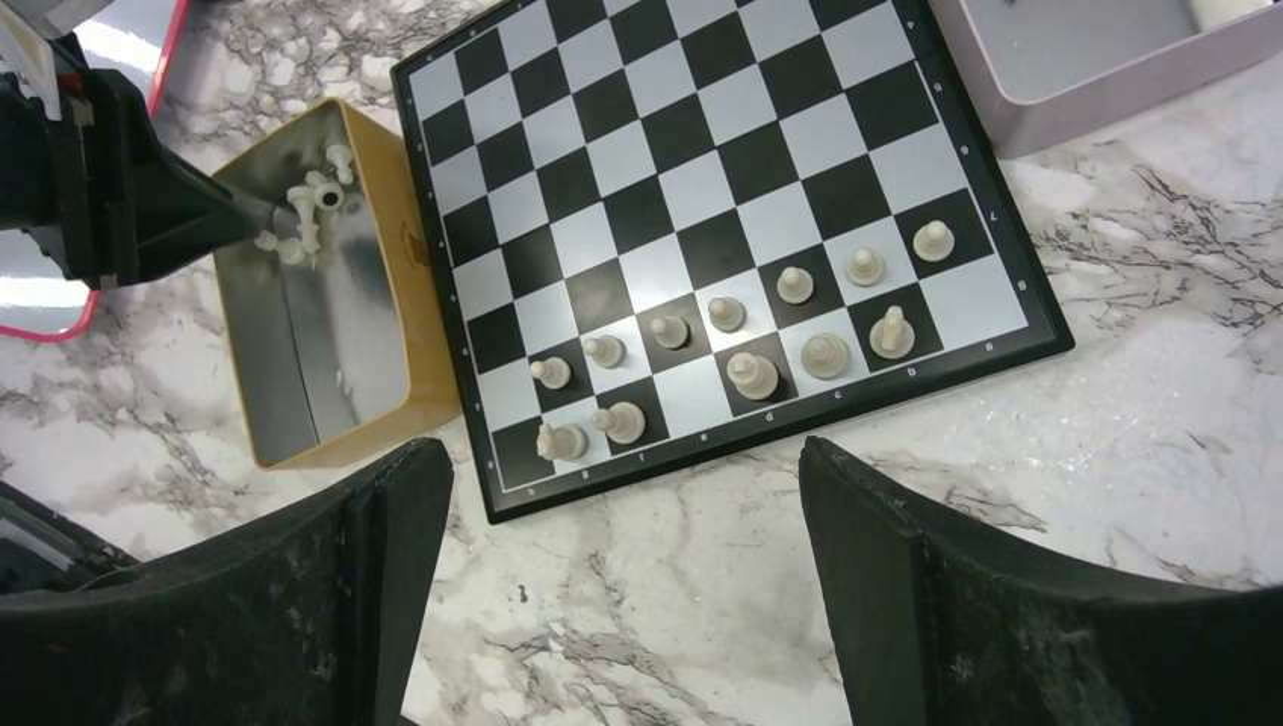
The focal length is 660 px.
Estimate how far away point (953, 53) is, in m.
0.282
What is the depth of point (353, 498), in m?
0.103
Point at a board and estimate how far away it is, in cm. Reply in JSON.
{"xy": [696, 152], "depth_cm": 32.1}
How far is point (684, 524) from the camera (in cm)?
32.1
